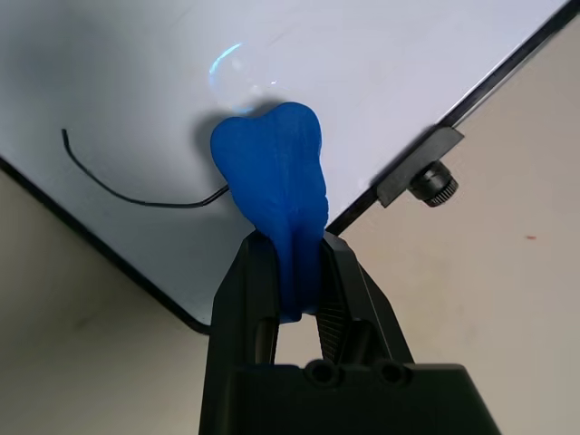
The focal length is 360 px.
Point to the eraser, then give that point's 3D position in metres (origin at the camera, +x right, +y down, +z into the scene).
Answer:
(276, 185), at (-0.003, -0.010, 0.111)

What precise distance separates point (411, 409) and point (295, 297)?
0.176 ft

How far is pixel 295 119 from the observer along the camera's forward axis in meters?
0.119

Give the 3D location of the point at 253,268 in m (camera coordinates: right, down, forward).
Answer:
(-0.008, 0.014, 0.096)

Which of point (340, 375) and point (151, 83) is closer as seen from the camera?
point (340, 375)

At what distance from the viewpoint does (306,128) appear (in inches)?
4.74

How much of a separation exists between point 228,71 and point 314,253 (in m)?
0.072

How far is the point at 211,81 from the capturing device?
0.128m

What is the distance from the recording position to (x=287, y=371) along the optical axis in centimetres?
6.5

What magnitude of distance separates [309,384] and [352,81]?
10.5cm

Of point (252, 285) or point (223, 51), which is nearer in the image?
point (252, 285)

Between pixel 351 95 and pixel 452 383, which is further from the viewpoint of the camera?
pixel 351 95

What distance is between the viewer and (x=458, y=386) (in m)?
0.065

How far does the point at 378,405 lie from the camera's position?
0.199ft

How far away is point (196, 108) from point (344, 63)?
5.6 centimetres

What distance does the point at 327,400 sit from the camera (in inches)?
2.38

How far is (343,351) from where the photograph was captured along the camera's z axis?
0.089 m

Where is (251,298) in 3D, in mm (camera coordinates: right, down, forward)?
(-8, 20, 86)

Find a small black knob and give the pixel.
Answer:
[433,183]
